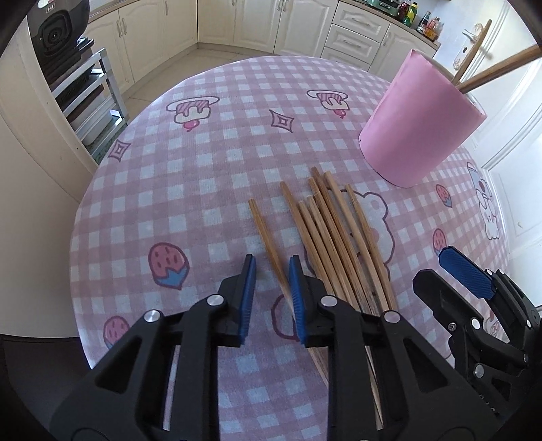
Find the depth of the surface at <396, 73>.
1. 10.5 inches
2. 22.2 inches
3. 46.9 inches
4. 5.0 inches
3. 46.9 inches
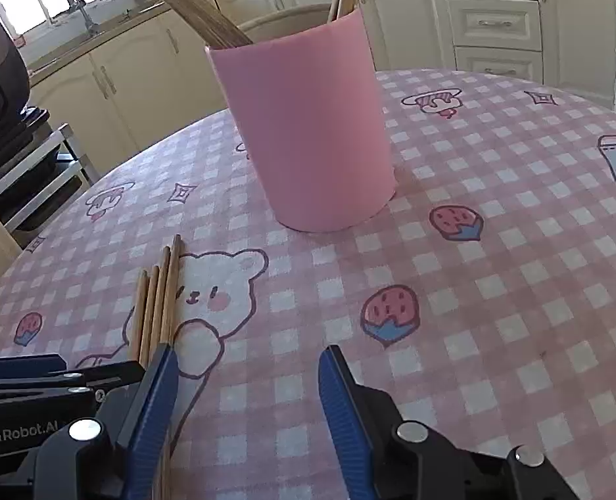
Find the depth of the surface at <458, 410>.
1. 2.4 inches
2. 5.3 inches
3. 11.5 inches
2. 5.3 inches
